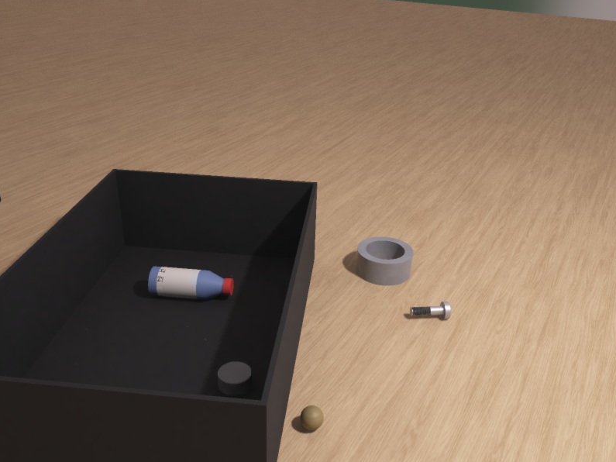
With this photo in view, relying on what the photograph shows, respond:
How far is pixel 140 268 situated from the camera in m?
1.18

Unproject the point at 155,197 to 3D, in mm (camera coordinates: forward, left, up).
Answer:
(1199, 301, 66)

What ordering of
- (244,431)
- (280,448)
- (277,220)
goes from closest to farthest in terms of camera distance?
(244,431), (280,448), (277,220)

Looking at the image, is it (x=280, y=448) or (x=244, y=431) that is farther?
(x=280, y=448)

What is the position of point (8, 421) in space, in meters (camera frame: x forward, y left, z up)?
(0.675, 0.332, -0.211)

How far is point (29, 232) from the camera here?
51.41 inches

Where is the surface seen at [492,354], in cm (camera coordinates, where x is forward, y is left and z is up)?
(98.0, -29.7, -19.9)

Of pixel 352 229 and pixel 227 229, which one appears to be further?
pixel 352 229

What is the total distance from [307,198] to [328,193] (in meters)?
0.37

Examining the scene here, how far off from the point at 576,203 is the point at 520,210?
6.46 inches

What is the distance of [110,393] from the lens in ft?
2.10

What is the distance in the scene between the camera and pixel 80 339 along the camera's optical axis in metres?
0.98

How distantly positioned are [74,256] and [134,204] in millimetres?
207

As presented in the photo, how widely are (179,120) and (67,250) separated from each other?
1108mm

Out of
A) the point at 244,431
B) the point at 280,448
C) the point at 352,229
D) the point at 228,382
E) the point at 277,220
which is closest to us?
the point at 244,431

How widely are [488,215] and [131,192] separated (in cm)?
81.8

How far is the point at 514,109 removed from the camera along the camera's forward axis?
89.57 inches

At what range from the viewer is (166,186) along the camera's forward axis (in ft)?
3.89

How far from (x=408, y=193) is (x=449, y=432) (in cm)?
81.2

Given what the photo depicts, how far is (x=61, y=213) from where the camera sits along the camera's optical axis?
1.39 m

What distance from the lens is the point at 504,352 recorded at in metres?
0.99

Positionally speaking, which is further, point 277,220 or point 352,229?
point 352,229

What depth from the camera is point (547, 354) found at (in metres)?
0.98
